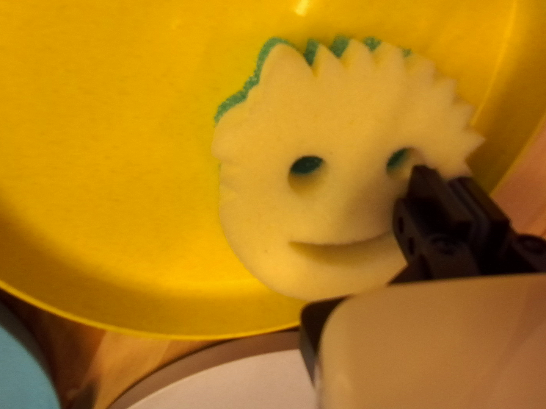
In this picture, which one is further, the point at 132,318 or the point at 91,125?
the point at 132,318

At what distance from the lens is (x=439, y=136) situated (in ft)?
0.473

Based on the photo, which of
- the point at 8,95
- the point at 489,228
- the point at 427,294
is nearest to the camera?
the point at 427,294

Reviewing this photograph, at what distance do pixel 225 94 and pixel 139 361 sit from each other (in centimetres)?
16.1

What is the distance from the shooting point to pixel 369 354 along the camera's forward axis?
6.7 centimetres

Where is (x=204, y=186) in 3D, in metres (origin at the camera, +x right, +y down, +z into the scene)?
(-0.030, -0.008, 0.177)

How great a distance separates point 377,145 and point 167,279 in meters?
0.119

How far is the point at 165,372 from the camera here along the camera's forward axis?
224 mm

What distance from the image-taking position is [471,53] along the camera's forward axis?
174 mm

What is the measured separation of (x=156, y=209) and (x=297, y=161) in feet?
0.220

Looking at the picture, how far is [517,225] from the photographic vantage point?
0.250 m

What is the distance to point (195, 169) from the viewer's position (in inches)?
6.76

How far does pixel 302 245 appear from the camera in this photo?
162 millimetres

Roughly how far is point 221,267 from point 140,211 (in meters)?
0.051

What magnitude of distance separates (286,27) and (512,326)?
0.409 ft

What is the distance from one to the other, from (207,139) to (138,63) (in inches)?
1.51

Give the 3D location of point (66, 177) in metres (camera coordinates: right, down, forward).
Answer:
(-0.082, -0.011, 0.159)

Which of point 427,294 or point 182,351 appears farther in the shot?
point 182,351

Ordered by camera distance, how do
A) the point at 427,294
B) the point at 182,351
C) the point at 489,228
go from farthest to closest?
the point at 182,351, the point at 489,228, the point at 427,294

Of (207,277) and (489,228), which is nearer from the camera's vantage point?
(489,228)

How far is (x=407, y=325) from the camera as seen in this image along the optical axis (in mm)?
71

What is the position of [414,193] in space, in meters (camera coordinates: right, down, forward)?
(0.052, -0.004, 0.147)

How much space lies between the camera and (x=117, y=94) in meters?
0.148
